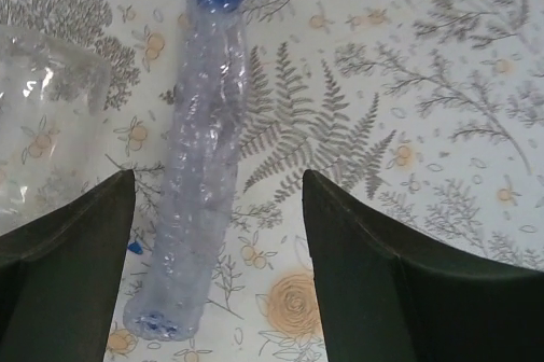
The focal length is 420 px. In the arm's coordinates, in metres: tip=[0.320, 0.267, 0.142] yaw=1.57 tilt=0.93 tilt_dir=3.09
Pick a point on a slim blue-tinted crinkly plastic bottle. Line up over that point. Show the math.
Slim blue-tinted crinkly plastic bottle: pixel (200, 143)
Spot straight below the gripper: (206, 167)
Gap right in the picture ≈ -0.004 m
Gap up in the picture ≈ 0.015 m
Picture right, in the arm's axes = (cos(yaw), sin(yaw)) = (cos(1.57), sin(1.57)) = (0.001, 1.000)
Picture up, in the arm's axes = (-sin(yaw), cos(yaw)) = (-1.000, 0.001)
Move = gap right · picture right + gap up · picture up = -0.004 · (0.001, 1.000) + 0.015 · (-1.000, 0.001) = (-0.015, -0.004) m
Target = tip + move = (0.320, 0.267) + (-0.015, -0.004) = (0.305, 0.263) m
Length of the move = √((-0.015)² + (-0.004)²) = 0.016 m
Lined up already (within 0.02 m)? 0.016 < 0.02, so yes
